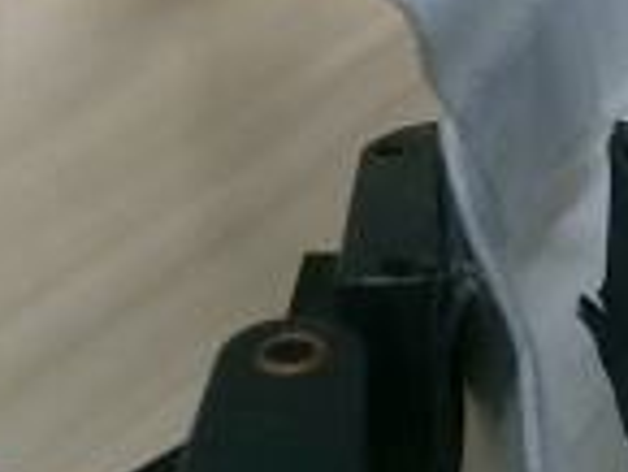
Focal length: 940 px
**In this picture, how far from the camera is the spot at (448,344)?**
8.2 centimeters

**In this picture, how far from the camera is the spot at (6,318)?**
17.2 centimeters

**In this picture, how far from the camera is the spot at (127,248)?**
17.3 centimeters

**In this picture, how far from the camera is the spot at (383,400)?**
8.0 centimeters

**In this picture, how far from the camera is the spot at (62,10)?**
19.7 centimeters

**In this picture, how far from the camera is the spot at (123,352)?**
16.5 centimeters

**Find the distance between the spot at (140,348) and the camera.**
16.5 centimeters

